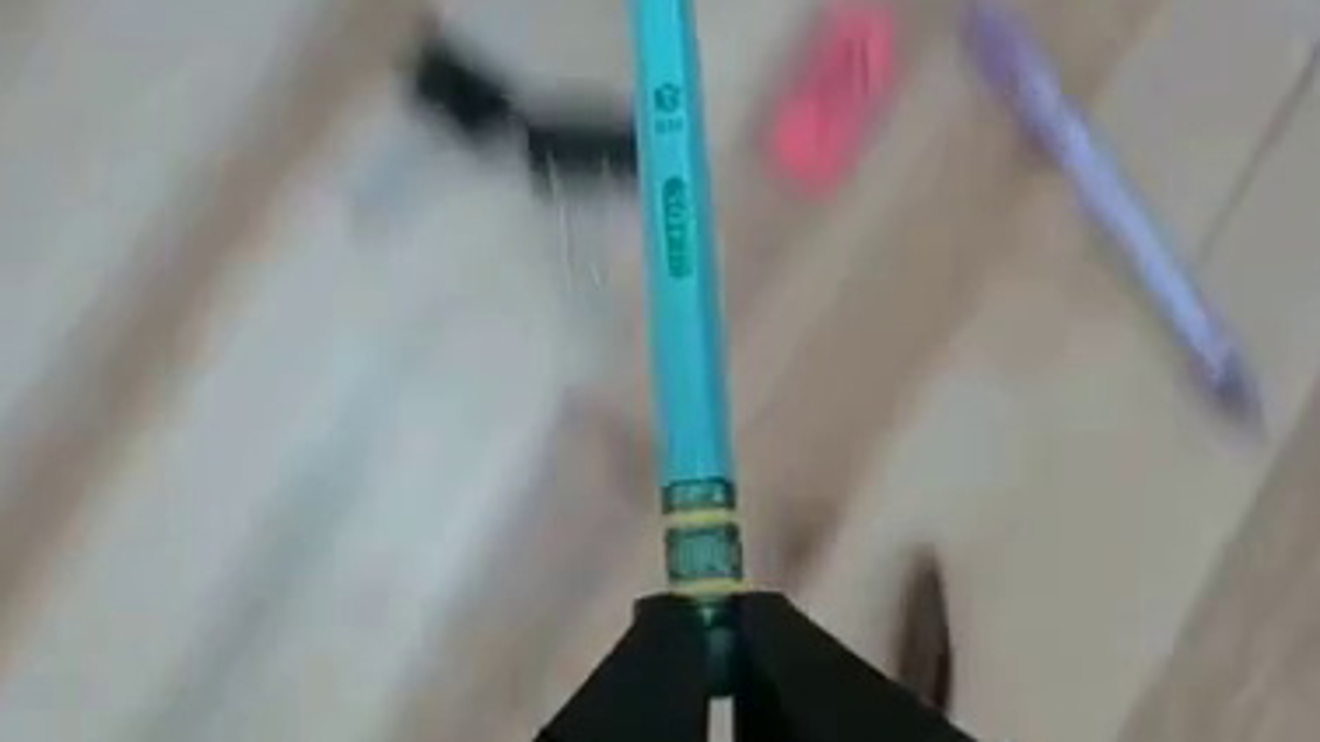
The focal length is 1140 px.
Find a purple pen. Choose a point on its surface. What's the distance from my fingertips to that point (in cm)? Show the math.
Where the fingertips would meet: pixel (725, 653), depth ≈ 11.0 cm
Purple pen: pixel (1006, 54), depth ≈ 31.8 cm
Forward = object depth - fingertip depth = 31.8 - 11.0 = 20.8 cm
Right of the fingertips ≈ 9.8 cm
Down from the fingertips ≈ -13.2 cm
Total distance = √(forward² + right² + down²) = √(20.8² + 9.8² + (-13.2)²) = 26.5 cm
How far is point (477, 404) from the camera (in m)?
0.308
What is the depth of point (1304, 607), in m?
0.295
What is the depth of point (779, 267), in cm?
31.1
